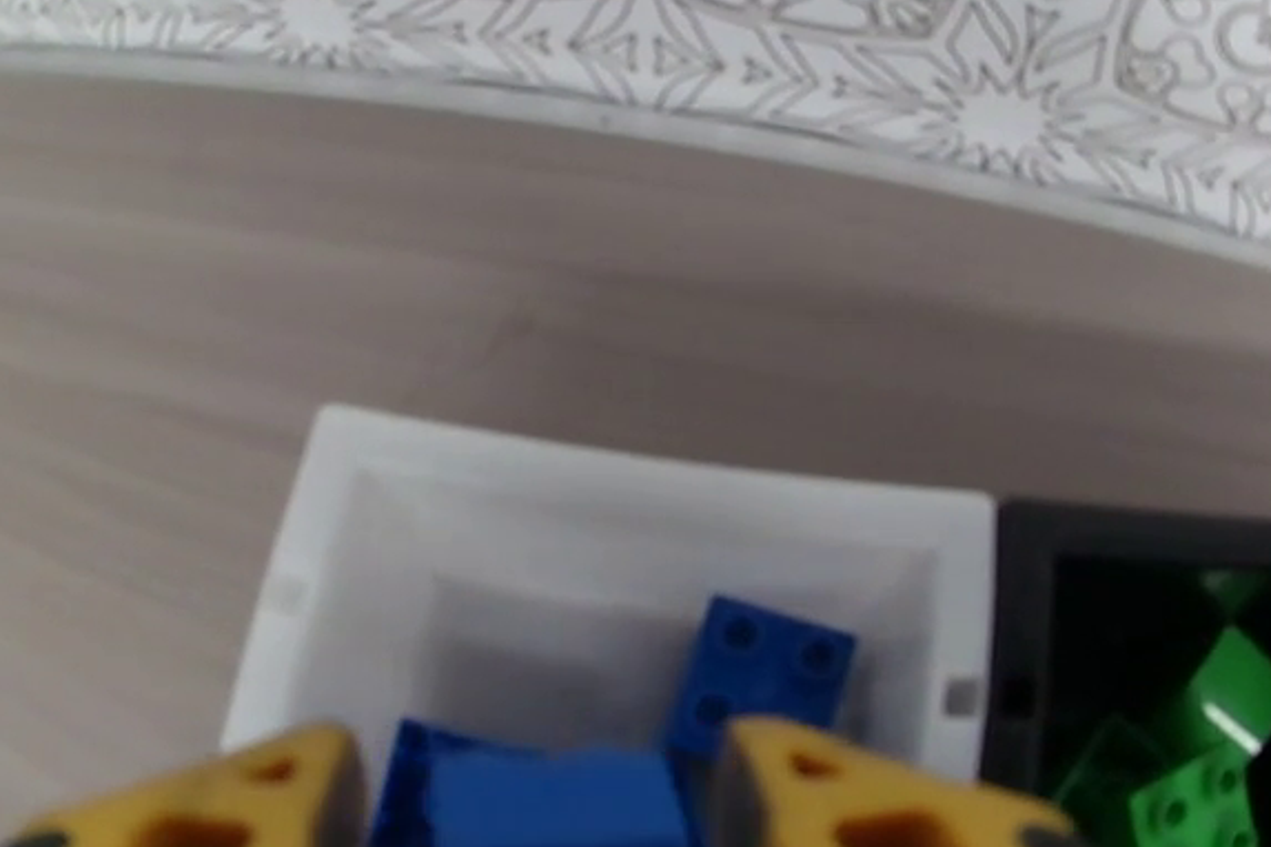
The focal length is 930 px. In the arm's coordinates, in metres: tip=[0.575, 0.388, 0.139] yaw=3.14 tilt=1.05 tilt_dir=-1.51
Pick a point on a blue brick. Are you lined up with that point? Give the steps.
Blue brick: pixel (766, 661)
Going straight down, the gripper lands at: (616, 800)
Offset right in the image ≈ 0.031 m
Offset up in the image ≈ 0.025 m
Image right, in the arm's axes = (cos(yaw), sin(yaw)) = (cos(3.14), sin(3.14)) = (-1.000, 0.002)
Image up, in the arm's axes = (-sin(yaw), cos(yaw)) = (-0.002, -1.000)
Move = offset right · image right + offset up · image up = 0.031 · (-1.000, 0.002) + 0.025 · (-0.002, -1.000) = (-0.031, -0.025) m
Target = tip + move = (0.575, 0.388) + (-0.031, -0.025) = (0.544, 0.363) m
Length of the move = √((-0.031)² + (-0.025)²) = 0.040 m
Lined up (within 0.02 m)? 0.040 ≥ 0.02, so no
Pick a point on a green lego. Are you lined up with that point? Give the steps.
Green lego: pixel (1234, 699)
Going straight down, the gripper lands at: (616, 800)
Offset right in the image ≈ 0.149 m
Offset up in the image ≈ -0.004 m
Image right, in the arm's axes = (cos(yaw), sin(yaw)) = (cos(3.14), sin(3.14)) = (-1.000, 0.002)
Image up, in the arm's axes = (-sin(yaw), cos(yaw)) = (-0.002, -1.000)
Move = offset right · image right + offset up · image up = 0.149 · (-1.000, 0.002) + (-0.004) · (-0.002, -1.000) = (-0.149, 0.004) m
Target = tip + move = (0.575, 0.388) + (-0.149, 0.004) = (0.426, 0.392) m
Length of the move = √((-0.149)² + 0.004²) = 0.149 m
Lined up (within 0.02 m)? 0.149 ≥ 0.02, so no
